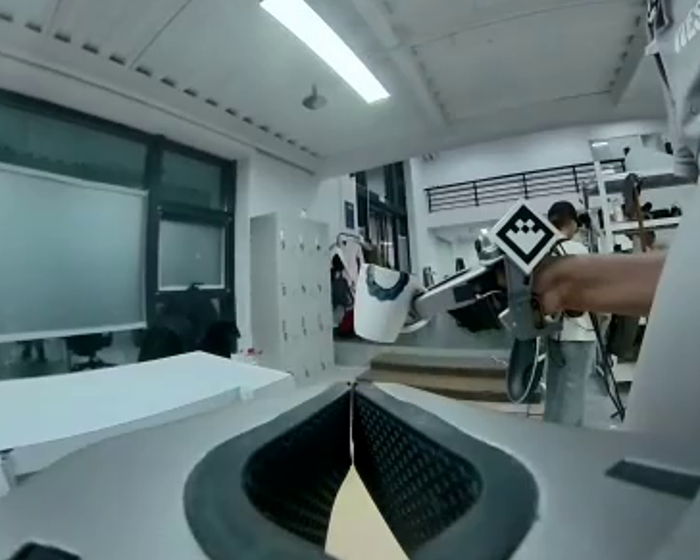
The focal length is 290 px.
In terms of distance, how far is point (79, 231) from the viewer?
1814 mm

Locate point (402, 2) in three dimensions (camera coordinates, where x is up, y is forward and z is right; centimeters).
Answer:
(172.6, 133.5, 34.2)

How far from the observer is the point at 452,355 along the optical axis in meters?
3.165

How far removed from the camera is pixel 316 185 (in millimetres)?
3907

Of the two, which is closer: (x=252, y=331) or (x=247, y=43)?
(x=247, y=43)

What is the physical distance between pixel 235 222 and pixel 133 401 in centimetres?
292.6

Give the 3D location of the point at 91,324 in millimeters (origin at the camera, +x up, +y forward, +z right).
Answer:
(-418, 1916, -2093)

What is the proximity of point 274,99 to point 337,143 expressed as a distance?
120.9 cm

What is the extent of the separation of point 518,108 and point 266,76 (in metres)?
2.602

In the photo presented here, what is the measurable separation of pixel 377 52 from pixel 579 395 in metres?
2.693

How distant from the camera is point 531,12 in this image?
1.294 m

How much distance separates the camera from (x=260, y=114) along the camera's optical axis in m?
2.647

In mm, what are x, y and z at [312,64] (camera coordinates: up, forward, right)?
(1721, 1946, -303)

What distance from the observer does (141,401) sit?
362 millimetres

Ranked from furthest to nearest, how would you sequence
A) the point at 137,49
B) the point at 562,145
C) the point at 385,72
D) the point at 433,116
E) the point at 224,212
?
the point at 562,145
the point at 224,212
the point at 433,116
the point at 385,72
the point at 137,49

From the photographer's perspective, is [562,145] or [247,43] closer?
[247,43]

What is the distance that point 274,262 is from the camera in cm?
269.4

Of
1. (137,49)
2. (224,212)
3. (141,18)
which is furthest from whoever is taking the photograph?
(224,212)

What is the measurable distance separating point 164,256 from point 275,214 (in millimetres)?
1132

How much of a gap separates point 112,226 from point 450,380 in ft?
11.361

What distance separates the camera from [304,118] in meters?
2.795

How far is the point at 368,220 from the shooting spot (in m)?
4.771

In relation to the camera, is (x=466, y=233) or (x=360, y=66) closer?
(x=360, y=66)
